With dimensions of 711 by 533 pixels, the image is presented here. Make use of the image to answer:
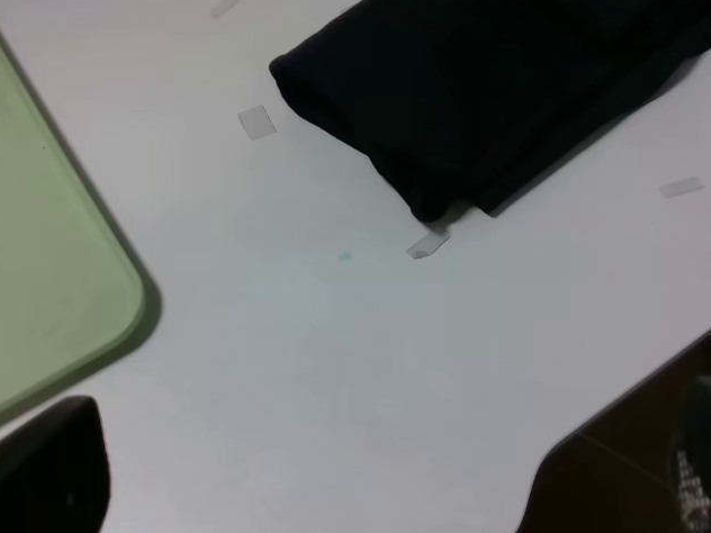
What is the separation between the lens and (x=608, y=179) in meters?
0.448

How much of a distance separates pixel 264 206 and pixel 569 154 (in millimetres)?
206

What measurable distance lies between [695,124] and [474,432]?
10.65 inches

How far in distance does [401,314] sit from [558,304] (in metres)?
0.092

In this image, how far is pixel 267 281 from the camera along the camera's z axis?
417 mm

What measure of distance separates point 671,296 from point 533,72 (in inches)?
6.66

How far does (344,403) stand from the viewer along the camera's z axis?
0.376m

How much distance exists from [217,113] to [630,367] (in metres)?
0.319

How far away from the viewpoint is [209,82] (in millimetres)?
507

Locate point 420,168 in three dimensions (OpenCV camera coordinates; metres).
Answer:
(0.042, -0.064, 0.445)

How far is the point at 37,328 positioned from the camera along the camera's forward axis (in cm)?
40.4

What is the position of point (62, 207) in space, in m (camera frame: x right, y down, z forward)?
(-0.191, -0.039, 0.450)

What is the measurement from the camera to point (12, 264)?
42.8 cm

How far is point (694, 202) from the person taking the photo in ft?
1.430

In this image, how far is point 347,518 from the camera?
1.133 ft

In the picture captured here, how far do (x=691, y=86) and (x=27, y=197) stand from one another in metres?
0.462

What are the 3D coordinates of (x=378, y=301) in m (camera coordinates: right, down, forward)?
(0.014, 0.021, 0.407)

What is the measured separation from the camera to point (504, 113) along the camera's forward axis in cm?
44.6
